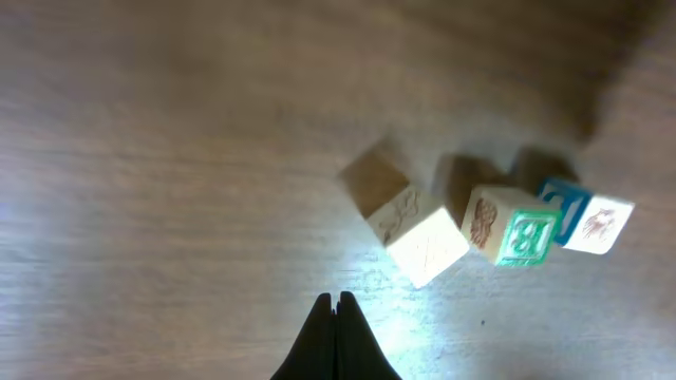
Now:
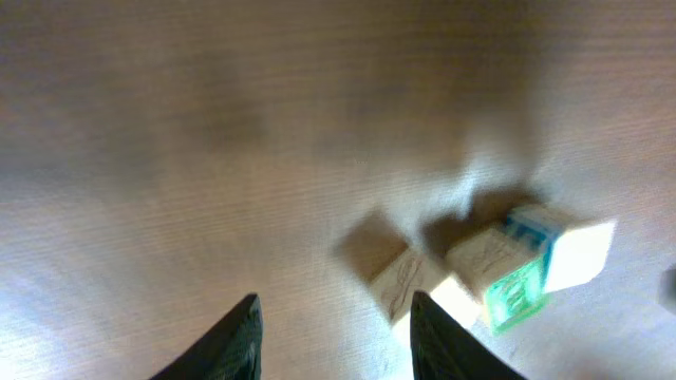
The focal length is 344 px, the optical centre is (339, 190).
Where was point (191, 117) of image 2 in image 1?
out of view
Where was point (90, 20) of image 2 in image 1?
out of view
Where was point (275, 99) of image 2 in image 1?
out of view
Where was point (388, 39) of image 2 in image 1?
out of view
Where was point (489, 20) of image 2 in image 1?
out of view
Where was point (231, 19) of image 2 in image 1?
out of view
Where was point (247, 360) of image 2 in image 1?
on the gripper
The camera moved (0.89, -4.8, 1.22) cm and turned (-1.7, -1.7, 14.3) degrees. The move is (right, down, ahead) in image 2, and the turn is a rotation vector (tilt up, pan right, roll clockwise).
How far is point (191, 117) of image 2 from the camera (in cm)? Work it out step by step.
In image 1: out of view, so can't triangulate
Depth ≈ 11.2 cm
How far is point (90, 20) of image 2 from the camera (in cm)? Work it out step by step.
In image 1: out of view, so can't triangulate
Depth ≈ 9.6 cm
